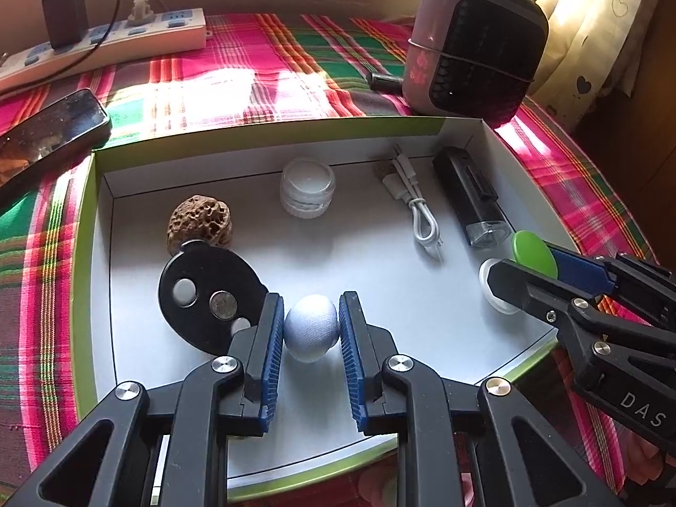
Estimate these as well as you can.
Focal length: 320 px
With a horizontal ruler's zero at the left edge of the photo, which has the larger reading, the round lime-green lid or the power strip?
The round lime-green lid.
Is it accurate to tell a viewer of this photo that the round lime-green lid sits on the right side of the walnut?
Yes.
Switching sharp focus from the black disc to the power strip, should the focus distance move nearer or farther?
Farther.
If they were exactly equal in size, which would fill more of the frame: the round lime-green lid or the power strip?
The round lime-green lid.
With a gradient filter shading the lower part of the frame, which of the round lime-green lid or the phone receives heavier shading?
The round lime-green lid.
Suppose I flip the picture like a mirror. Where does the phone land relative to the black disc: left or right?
Right.
